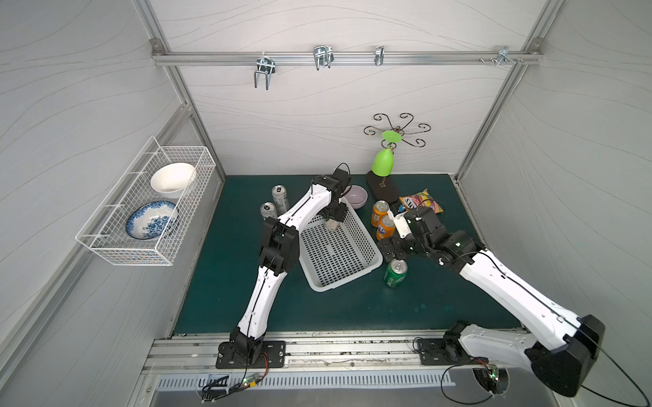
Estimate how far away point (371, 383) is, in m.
0.711
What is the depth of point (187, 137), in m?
0.980
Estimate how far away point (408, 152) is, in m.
1.195
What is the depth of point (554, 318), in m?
0.420
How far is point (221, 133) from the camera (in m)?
1.072
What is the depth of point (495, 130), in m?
1.037
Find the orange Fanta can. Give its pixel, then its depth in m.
(380, 208), 0.990 m
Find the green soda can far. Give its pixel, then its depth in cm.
(396, 272), 81.2 cm
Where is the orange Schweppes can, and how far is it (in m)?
(385, 230), 0.938 m
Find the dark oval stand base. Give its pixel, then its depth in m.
(382, 188), 1.186 m
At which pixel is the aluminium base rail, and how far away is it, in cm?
(361, 351), 76.8 cm
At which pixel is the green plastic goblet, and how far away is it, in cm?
(381, 166), 100.6 cm
